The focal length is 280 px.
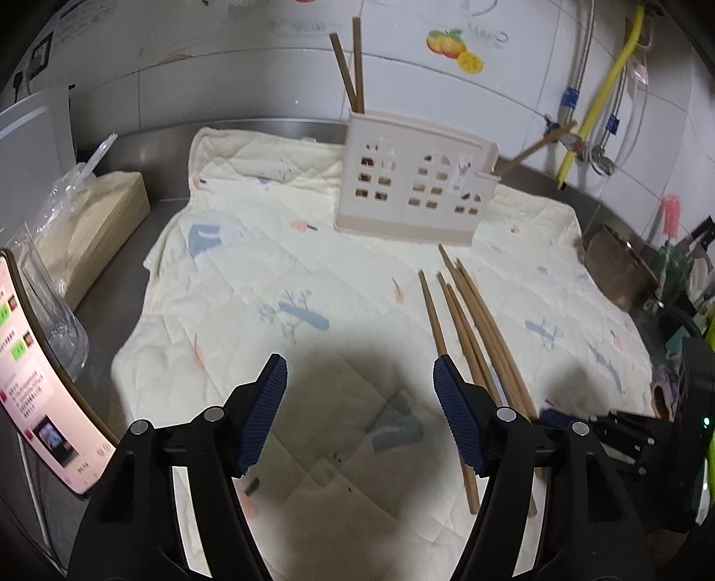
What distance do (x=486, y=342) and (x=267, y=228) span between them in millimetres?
263

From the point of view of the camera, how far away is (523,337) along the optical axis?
24.9cm

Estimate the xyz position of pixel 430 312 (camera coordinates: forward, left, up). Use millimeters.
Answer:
(252, -66, -22)

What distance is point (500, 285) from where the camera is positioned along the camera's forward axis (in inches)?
11.97

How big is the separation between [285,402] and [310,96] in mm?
374

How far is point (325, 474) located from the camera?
138 mm

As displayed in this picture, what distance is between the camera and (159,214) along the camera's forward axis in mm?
316

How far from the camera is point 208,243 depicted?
0.851ft

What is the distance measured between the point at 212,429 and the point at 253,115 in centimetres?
39.9

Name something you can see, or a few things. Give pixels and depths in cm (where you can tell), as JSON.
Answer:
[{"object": "white tiled wall", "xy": [250, 85], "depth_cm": 28.3}, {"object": "steel worktop", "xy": [112, 295]}, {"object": "yellow hose", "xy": [599, 98]}]

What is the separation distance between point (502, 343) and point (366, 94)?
1.187 feet

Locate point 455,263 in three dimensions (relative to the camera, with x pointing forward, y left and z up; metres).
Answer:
(0.319, -0.116, 0.031)

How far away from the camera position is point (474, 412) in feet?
0.25

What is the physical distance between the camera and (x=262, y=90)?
0.960 ft

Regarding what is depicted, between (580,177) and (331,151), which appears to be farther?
(580,177)

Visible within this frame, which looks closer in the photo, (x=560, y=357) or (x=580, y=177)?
(x=560, y=357)

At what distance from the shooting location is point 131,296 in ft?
0.69

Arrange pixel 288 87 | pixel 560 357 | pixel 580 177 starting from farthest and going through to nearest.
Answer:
pixel 580 177
pixel 288 87
pixel 560 357
